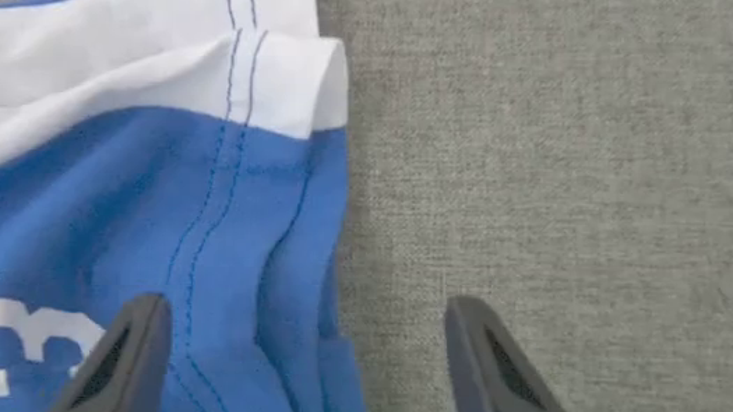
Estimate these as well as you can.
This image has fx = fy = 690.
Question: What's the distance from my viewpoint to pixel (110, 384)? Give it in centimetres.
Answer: 8.4 cm

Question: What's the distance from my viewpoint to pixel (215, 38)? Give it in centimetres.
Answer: 14.6 cm

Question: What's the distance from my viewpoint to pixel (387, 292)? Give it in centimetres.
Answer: 14.1 cm

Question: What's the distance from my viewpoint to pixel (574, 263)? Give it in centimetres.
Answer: 14.1 cm

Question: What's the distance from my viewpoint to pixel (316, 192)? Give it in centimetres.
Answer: 14.5 cm

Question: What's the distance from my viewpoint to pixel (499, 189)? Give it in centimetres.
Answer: 14.7 cm

